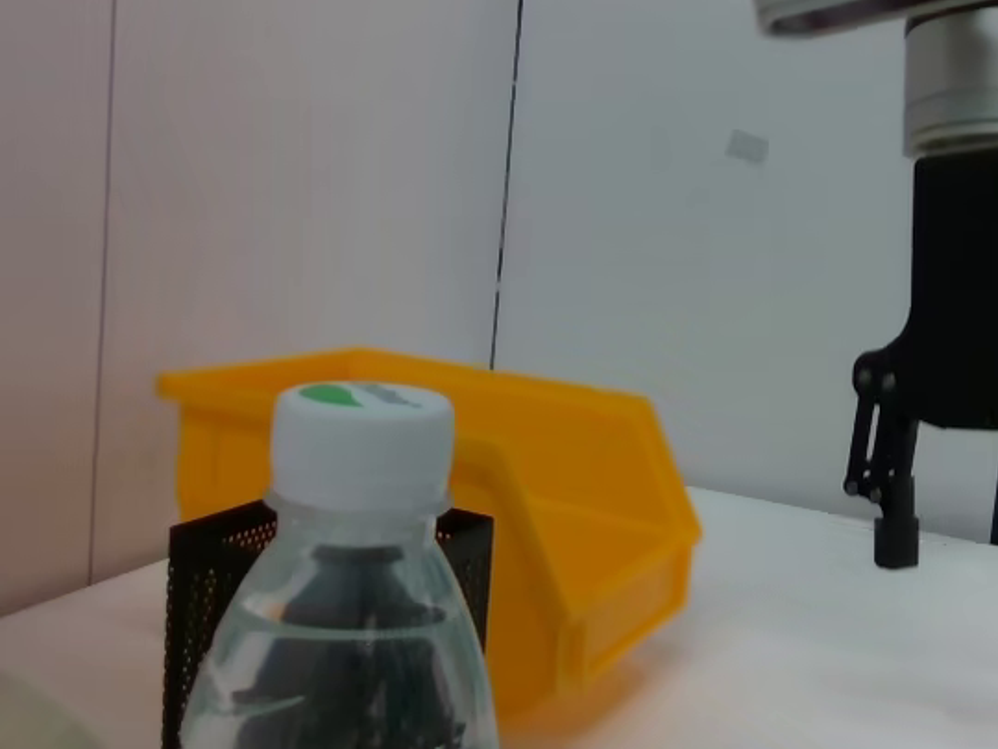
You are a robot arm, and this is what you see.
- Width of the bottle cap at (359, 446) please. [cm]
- It measures about 3.0 centimetres.
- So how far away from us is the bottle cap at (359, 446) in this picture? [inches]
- 7.4 inches.
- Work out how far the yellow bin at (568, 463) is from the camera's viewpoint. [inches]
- 21.7 inches from the camera.
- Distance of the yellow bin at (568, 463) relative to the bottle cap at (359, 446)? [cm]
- Best guess: 36.9 centimetres.
